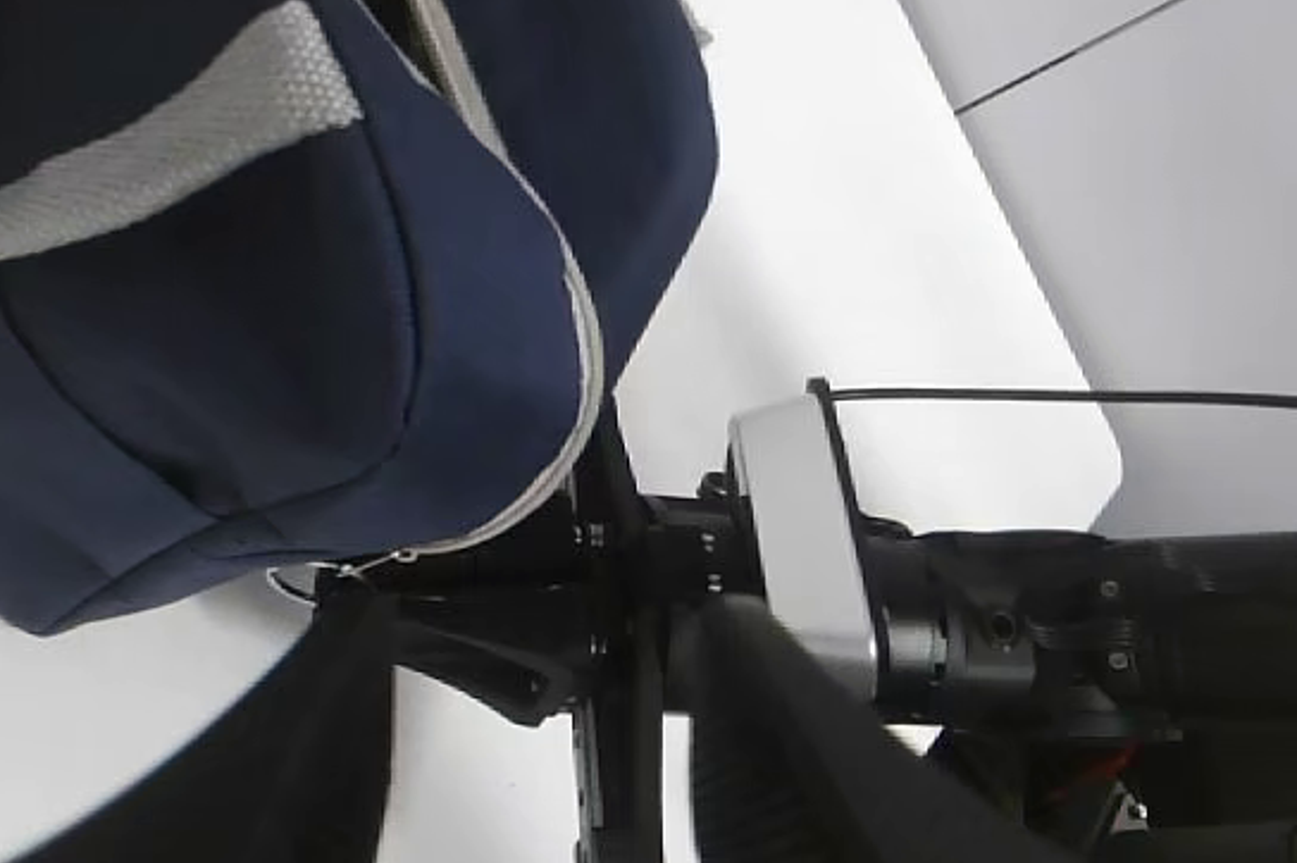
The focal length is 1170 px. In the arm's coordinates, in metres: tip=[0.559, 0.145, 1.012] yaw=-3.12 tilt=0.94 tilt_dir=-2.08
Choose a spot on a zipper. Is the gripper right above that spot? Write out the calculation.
Zipper: at (463, 84)
Spot straight below the gripper: (2, 829)
Error right in the picture ≈ 0.035 m
Error up in the picture ≈ 0.151 m
Picture right, in the arm's axes = (cos(yaw), sin(yaw)) = (cos(-3.12), sin(-3.12)) = (-1.000, -0.022)
Picture up, in the arm's axes = (-sin(yaw), cos(yaw)) = (0.022, -1.000)
Move = error right * picture right + error up * picture up = 0.035 * (-1.000, -0.022) + 0.151 * (0.022, -1.000) = (-0.032, -0.152) m
Goal = tip + move = (0.559, 0.145) + (-0.032, -0.152) = (0.527, -0.007) m
Length of the move = sqrt((-0.032)^2 + (-0.152)^2) = 0.155 m
Lined up (within 0.02 m)? 0.155 >= 0.02, so no
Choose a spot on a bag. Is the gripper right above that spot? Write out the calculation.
Bag: at (234, 218)
Spot straight below the gripper: (2, 829)
Error right in the picture ≈ -0.018 m (as if seen from straight overhead; perspective puts the point's pixel right of the landing spot)
Error up in the picture ≈ 0.088 m
Picture right, in the arm's axes = (cos(yaw), sin(yaw)) = (cos(-3.12), sin(-3.12)) = (-1.000, -0.022)
Picture up, in the arm's axes = (-sin(yaw), cos(yaw)) = (0.022, -1.000)
Move = error right * picture right + error up * picture up = -0.018 * (-1.000, -0.022) + 0.088 * (0.022, -1.000) = (0.020, -0.088) m
Goal = tip + move = (0.559, 0.145) + (0.020, -0.088) = (0.579, 0.057) m
Length of the move = sqrt(0.020^2 + (-0.088)^2) = 0.090 m
Lined up (within 0.02 m)? 0.090 >= 0.02, so no
